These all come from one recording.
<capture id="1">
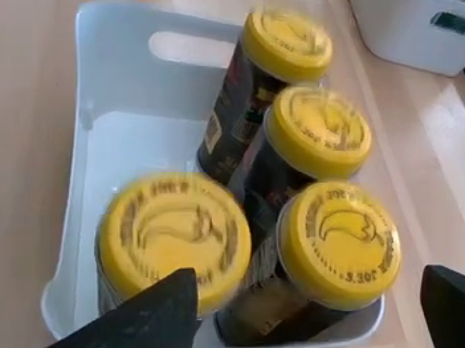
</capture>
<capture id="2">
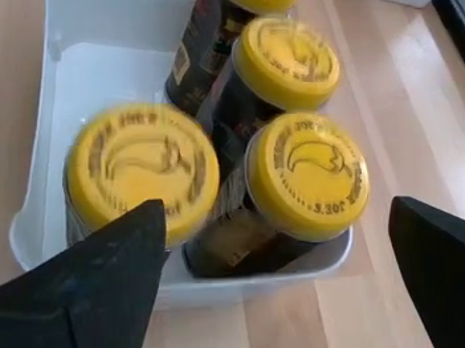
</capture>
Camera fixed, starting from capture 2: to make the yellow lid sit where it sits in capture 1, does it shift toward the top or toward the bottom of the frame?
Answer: Toward the bottom
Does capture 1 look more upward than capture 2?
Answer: Yes
